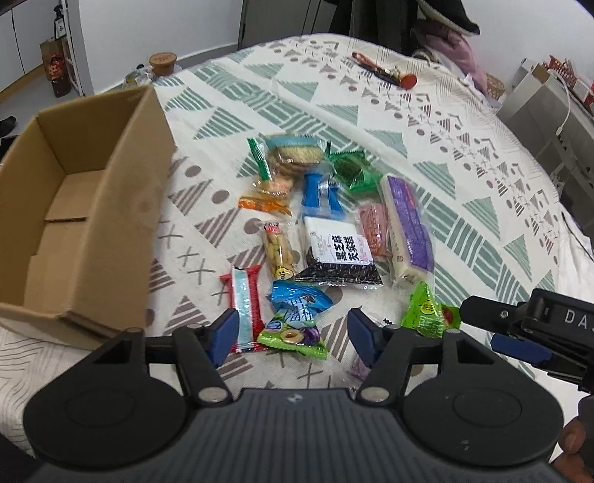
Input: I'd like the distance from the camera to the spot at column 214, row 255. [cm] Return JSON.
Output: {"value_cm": 22.2}
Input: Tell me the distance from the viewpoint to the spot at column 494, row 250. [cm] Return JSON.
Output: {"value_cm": 27.1}
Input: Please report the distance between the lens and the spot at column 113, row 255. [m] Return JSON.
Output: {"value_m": 0.135}
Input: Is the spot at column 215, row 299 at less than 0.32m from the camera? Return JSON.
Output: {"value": true}
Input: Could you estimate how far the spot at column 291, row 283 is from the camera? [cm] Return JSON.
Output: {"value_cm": 19.8}
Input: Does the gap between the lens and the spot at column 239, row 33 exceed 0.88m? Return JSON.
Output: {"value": true}
